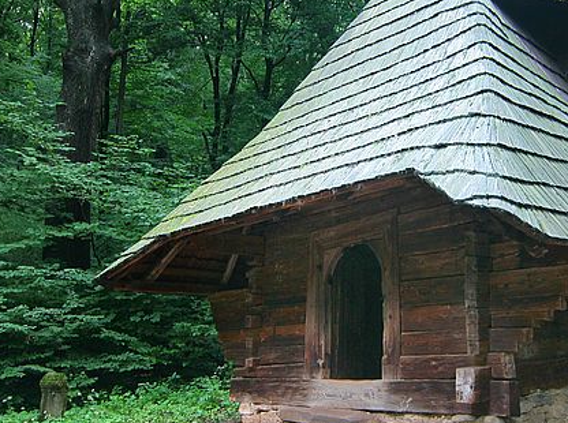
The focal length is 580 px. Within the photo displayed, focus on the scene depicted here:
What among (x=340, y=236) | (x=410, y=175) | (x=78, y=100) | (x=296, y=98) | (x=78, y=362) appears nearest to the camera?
(x=410, y=175)

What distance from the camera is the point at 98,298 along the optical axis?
10.7m

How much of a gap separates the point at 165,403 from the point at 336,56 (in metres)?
6.03

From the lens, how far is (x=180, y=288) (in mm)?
7871

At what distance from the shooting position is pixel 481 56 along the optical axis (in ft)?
16.2

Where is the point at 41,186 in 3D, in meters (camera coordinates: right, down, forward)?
(-3.90, -0.38, 10.84)

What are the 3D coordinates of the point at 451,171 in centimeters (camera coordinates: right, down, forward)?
(113, -27, 380)

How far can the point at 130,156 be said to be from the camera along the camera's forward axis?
16978 millimetres

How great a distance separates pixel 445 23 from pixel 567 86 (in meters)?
1.78

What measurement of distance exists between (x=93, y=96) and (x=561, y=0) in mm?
8979

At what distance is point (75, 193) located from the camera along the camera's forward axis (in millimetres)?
10987

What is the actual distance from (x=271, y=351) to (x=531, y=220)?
396 cm

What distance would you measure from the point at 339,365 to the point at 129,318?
5.55 meters

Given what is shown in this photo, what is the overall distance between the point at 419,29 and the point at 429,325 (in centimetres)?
330

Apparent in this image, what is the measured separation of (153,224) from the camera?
10.9 metres

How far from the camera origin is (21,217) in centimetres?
1113

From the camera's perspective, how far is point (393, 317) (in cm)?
522

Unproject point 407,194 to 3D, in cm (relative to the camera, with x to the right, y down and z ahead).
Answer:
(115, -16, 526)

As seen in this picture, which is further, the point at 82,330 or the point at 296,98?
the point at 82,330

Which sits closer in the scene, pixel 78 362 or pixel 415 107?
pixel 415 107

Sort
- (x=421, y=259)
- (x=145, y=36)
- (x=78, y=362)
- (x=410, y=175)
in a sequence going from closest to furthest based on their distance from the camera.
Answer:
(x=410, y=175), (x=421, y=259), (x=78, y=362), (x=145, y=36)

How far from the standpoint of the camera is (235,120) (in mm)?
17686
